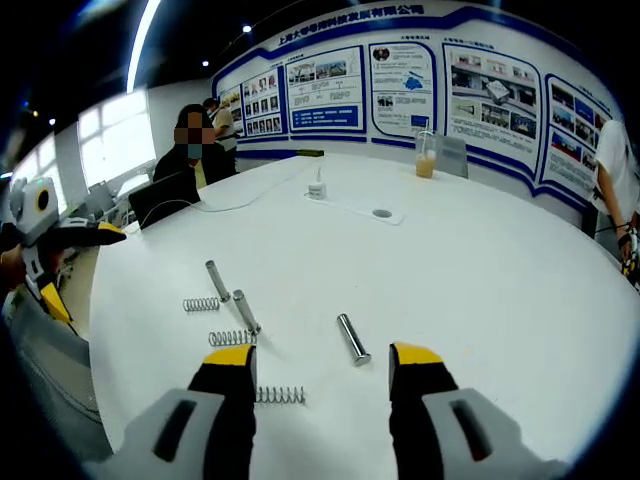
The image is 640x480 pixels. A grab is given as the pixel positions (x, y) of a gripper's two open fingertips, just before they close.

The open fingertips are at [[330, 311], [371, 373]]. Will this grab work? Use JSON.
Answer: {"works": true}

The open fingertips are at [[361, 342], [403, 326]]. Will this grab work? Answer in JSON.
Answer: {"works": false, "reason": "finger_hits_object"}

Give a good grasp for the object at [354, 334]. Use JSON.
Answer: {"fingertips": [[336, 344], [365, 333]]}

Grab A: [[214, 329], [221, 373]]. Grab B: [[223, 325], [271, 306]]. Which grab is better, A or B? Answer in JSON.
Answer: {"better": "B", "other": "misses"}

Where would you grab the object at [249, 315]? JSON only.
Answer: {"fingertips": [[228, 318], [266, 310]]}

